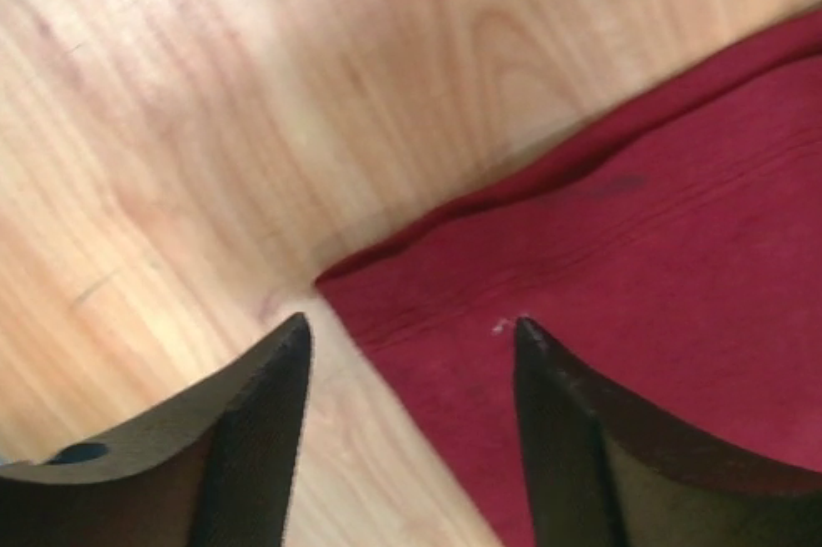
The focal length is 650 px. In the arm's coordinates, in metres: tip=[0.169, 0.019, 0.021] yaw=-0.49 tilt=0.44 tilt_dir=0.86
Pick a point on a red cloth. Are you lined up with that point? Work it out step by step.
Red cloth: pixel (727, 240)
Going straight down, the gripper lands at: (404, 310)
Gap right in the picture ≈ 0.080 m
Gap up in the picture ≈ 0.016 m
Picture right, in the arm's axes = (cos(yaw), sin(yaw)) = (cos(-0.49), sin(-0.49)) = (0.882, -0.471)
Picture up, in the arm's axes = (-sin(yaw), cos(yaw)) = (0.471, 0.882)
Move = gap right × picture right + gap up × picture up = 0.080 × (0.882, -0.471) + 0.016 × (0.471, 0.882) = (0.078, -0.024) m
Target = tip + move = (0.169, 0.019) + (0.078, -0.024) = (0.247, -0.005) m
Length of the move = √(0.078² + (-0.024)²) = 0.082 m
Lined up (within 0.02 m)? 0.082 ≥ 0.02, so no
